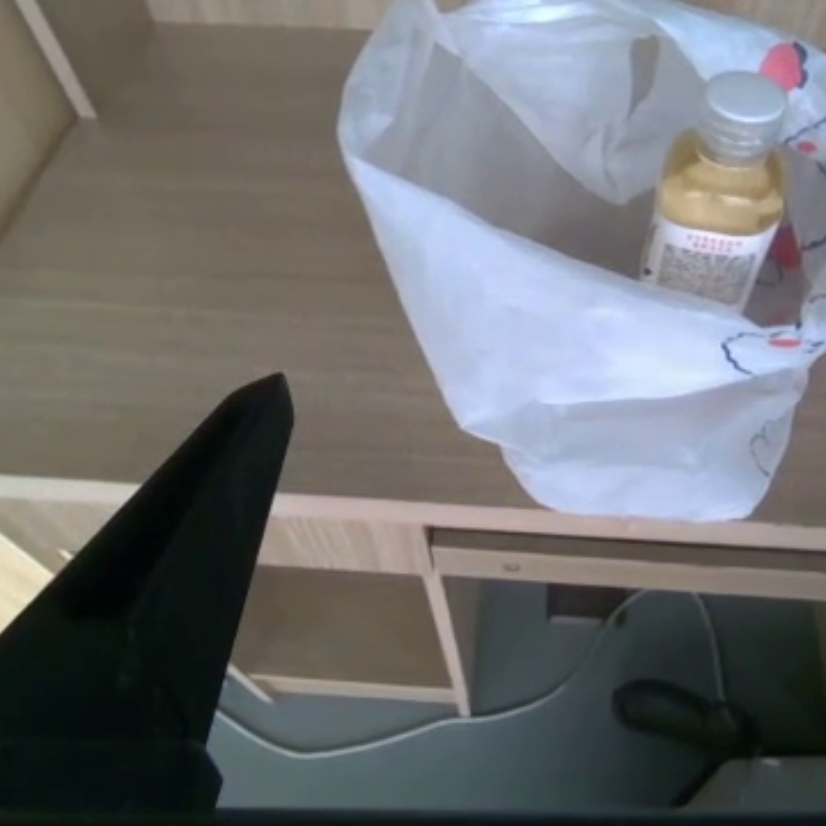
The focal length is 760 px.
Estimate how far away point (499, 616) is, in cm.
110.7
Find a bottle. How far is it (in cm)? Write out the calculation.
Position in the image: (719, 196)
Edges: (666, 167), (783, 202)
Apparent span = √((783 − 666)² + (202 − 167)²) = 122 px
Physical span ≈ 5.8 cm
Distance = focal length × physical span ÷ apparent span = 760 × 5.8 ÷ 122 = 36.1 cm
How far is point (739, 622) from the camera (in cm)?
110.3
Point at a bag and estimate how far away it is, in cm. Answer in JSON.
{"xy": [524, 99], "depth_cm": 48.0}
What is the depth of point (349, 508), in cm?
42.9
